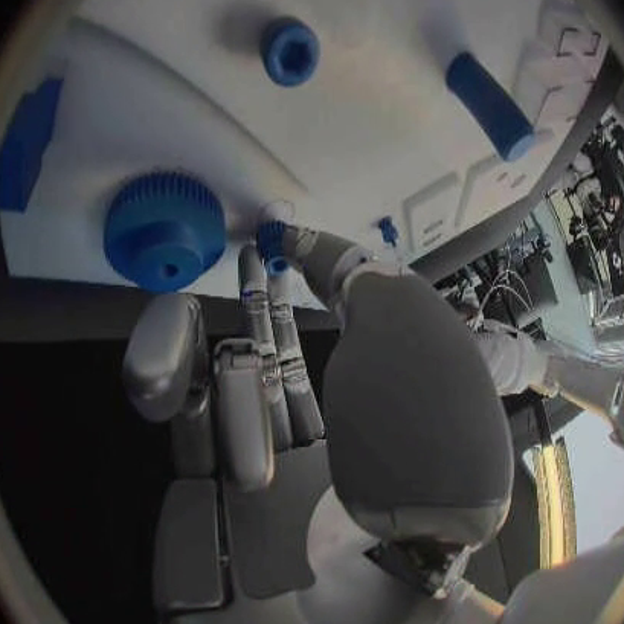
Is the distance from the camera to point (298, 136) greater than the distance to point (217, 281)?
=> no
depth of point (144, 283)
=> around 8.0 centimetres
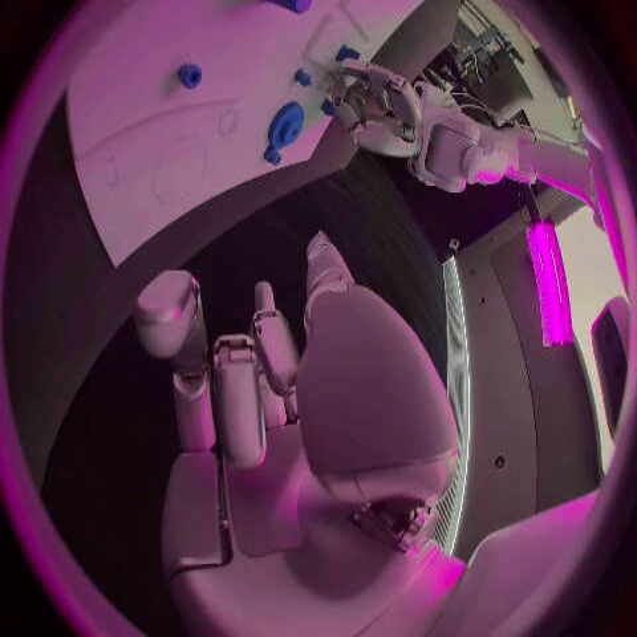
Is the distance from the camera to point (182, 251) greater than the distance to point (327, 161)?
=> no
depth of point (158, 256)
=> around 17.7 centimetres
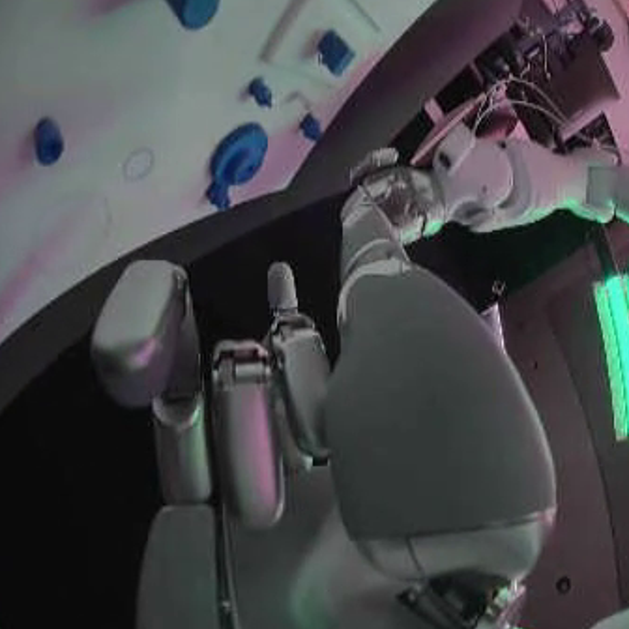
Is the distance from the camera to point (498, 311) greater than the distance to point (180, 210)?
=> yes
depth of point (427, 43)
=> around 25.5 centimetres
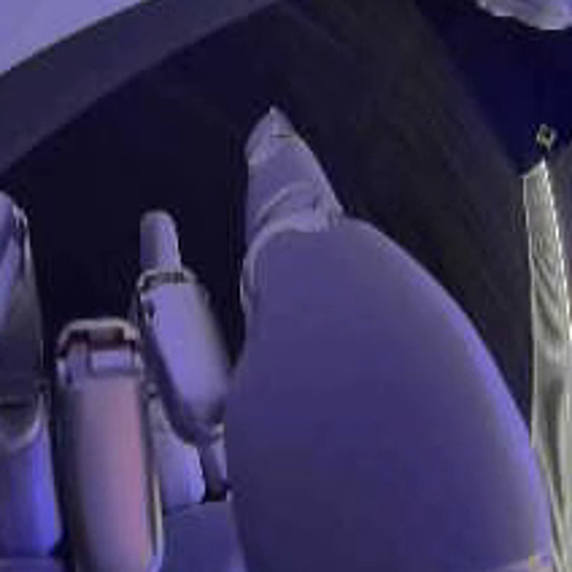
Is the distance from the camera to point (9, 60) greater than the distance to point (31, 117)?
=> no
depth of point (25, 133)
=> around 23.1 centimetres
